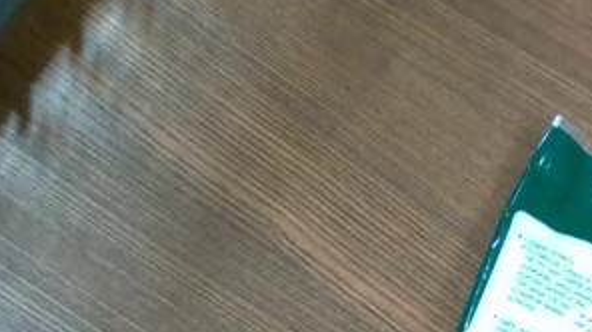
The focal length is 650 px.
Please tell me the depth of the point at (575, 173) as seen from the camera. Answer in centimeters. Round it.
29 centimeters.

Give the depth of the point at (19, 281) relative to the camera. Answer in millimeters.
254 millimeters.

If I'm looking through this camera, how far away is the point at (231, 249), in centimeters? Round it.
27 centimeters.

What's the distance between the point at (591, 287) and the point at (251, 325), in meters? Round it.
0.14 meters.

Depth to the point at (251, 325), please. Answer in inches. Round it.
10 inches.

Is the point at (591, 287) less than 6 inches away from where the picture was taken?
No.

